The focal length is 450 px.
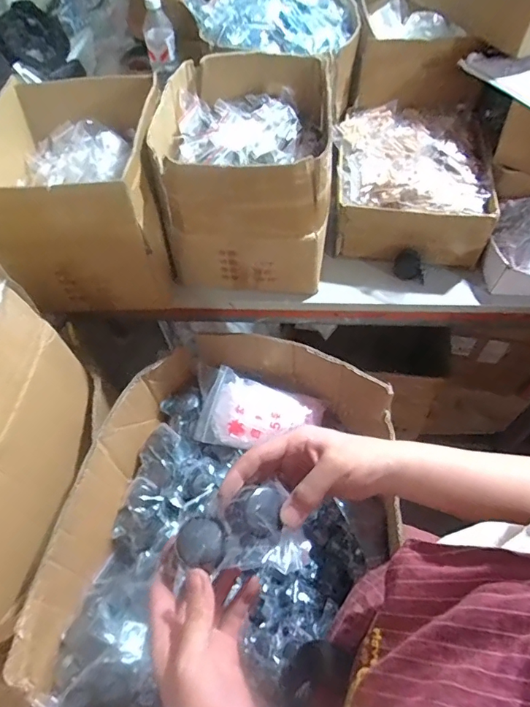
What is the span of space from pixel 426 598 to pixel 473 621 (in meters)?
0.045

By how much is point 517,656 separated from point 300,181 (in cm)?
54.1

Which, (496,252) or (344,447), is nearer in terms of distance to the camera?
(344,447)

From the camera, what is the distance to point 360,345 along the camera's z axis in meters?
1.324

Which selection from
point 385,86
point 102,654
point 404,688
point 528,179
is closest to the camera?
point 404,688

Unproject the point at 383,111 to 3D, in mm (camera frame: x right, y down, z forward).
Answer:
(222, -454, 846)

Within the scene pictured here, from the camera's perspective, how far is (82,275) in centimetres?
70.4

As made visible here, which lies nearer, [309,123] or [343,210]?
[343,210]

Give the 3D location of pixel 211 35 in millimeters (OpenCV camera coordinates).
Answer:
(-99, -587, 834)

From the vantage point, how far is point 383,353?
131.8 cm

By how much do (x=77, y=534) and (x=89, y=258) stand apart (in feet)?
1.316

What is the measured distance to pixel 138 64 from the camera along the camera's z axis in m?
1.226

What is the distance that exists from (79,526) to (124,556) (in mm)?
131

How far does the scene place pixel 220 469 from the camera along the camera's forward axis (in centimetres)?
78.0

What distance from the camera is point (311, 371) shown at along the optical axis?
772 mm

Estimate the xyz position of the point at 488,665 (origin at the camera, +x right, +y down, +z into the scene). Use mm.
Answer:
(121, 169, 244)

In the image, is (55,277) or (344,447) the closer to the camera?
(344,447)

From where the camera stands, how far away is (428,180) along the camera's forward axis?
0.744 metres

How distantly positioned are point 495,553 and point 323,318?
1.824 feet

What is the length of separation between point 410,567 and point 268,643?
421 mm

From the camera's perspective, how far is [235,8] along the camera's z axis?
851mm

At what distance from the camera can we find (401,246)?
0.777m

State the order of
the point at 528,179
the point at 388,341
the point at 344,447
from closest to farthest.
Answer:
1. the point at 344,447
2. the point at 528,179
3. the point at 388,341
